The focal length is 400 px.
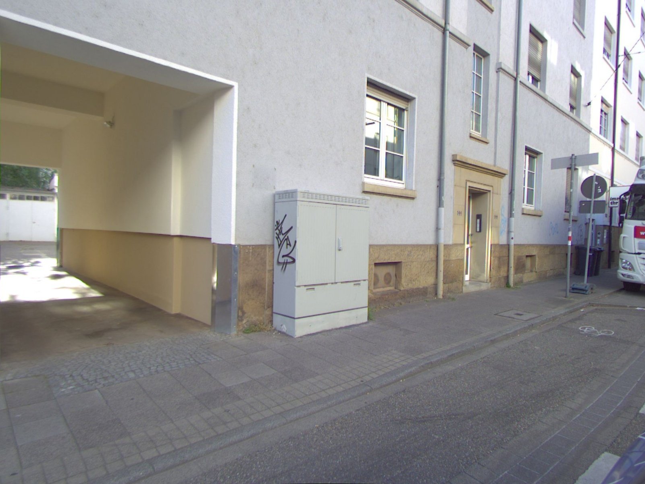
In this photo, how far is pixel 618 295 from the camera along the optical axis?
1012cm

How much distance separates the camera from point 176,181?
6275 millimetres

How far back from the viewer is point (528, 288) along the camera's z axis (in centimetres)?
1002

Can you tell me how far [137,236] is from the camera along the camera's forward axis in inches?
300

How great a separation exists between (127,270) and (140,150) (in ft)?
7.76

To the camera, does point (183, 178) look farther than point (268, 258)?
Yes

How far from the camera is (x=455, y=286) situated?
28.8ft

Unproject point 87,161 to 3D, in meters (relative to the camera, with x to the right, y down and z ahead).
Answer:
(-5.86, -1.94, 10.11)

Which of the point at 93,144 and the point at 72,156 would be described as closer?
the point at 93,144

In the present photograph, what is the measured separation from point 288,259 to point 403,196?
3.16m

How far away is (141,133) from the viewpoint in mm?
7242

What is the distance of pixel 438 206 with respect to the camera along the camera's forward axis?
825 cm

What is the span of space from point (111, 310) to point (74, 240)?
21.6ft

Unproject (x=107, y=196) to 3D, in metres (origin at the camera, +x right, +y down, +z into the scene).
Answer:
(-4.72, -0.96, 8.88)

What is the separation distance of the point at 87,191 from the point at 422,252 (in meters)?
8.34

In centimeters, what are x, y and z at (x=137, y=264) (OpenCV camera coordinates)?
(-349, 41, 765)

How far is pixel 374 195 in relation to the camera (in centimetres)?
692

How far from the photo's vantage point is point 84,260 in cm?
1070

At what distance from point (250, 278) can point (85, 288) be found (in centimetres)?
491

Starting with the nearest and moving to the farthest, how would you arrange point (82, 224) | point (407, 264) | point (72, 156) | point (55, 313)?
point (55, 313) < point (407, 264) < point (82, 224) < point (72, 156)

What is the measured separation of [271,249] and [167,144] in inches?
99.2

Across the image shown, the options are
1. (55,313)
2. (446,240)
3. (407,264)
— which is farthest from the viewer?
(446,240)

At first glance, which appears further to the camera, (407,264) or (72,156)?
(72,156)
